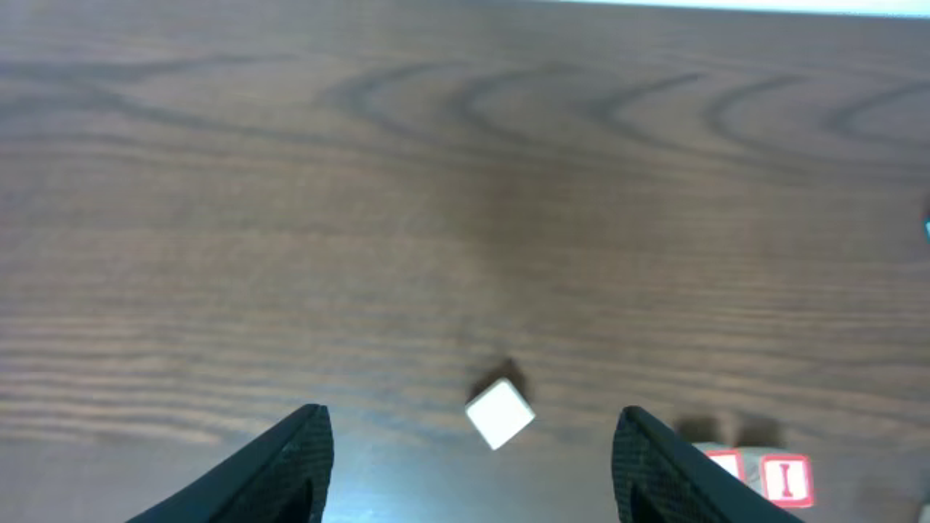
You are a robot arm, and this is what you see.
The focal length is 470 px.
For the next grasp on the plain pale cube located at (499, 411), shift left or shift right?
Right
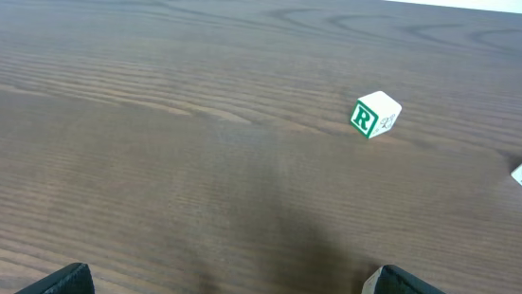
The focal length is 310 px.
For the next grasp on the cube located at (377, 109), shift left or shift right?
Right
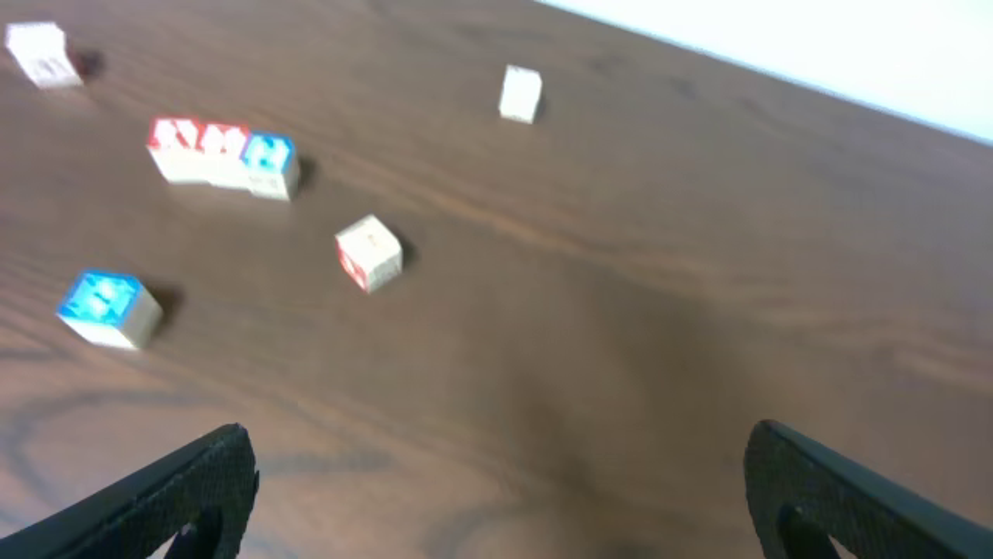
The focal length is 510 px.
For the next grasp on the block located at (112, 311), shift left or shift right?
Left
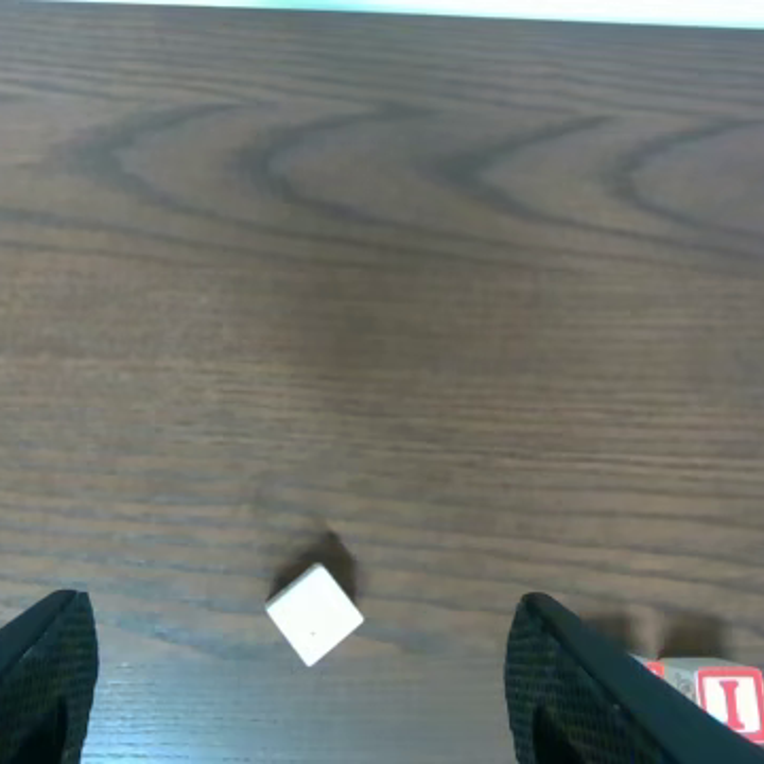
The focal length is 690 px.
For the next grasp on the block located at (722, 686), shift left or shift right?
Right
